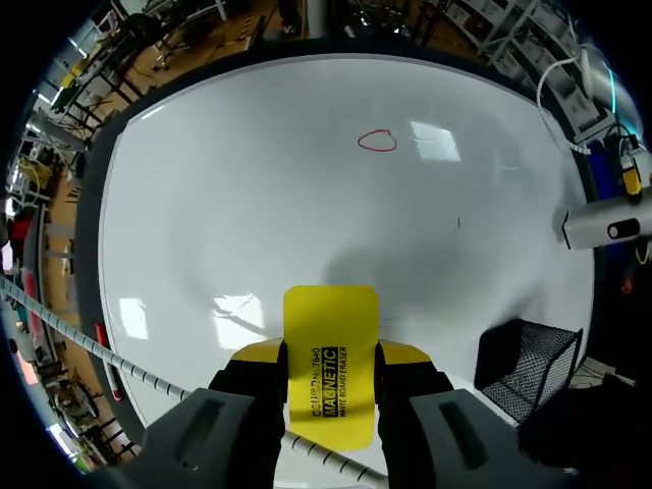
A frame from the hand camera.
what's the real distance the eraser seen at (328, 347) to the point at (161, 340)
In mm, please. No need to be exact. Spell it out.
Two hundred one millimetres.

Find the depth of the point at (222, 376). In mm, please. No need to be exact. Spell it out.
Sixty-two millimetres.

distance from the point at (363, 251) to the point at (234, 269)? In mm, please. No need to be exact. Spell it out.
One hundred ten millimetres.

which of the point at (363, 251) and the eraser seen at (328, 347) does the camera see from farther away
The point at (363, 251).

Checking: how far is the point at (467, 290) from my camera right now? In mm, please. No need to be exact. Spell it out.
One hundred seventy-three millimetres.

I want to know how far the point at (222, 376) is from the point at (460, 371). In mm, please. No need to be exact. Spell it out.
Two hundred eighteen millimetres.

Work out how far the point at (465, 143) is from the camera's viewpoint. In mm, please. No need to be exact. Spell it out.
One hundred eighty-five millimetres.

